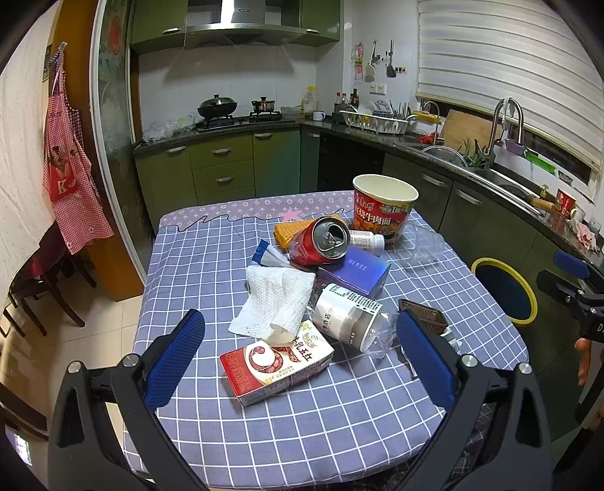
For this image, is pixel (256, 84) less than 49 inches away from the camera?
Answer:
No
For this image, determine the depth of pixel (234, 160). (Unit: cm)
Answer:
158.2 centimeters
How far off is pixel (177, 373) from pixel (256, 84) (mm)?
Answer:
2320 millimeters
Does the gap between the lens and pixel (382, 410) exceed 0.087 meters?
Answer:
Yes
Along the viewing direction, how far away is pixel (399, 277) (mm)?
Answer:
372 millimeters
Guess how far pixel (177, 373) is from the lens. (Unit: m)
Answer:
0.077 meters
